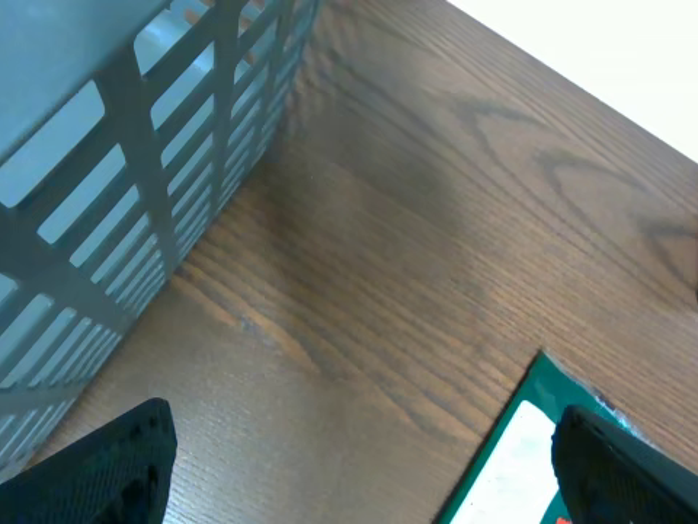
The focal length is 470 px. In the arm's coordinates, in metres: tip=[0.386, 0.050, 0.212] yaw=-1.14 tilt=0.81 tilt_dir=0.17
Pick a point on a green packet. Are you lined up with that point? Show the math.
Green packet: at (505, 492)
Spot straight below the gripper: (263, 419)
Error right in the image ≈ 0.165 m
Error up in the image ≈ -0.046 m
Image right, in the arm's axes = (cos(yaw), sin(yaw)) = (cos(-1.14), sin(-1.14)) = (0.418, -0.909)
Image up, in the arm's axes = (-sin(yaw), cos(yaw)) = (0.909, 0.418)
Move = error right * image right + error up * image up = 0.165 * (0.418, -0.909) + (-0.046) * (0.909, 0.418) = (0.027, -0.169) m
Target = tip + move = (0.386, 0.050) + (0.027, -0.169) = (0.413, -0.119) m
Distance to move = sqrt(0.027^2 + (-0.169)^2) = 0.171 m
Lined up (within 0.02 m)? 0.171 >= 0.02, so no
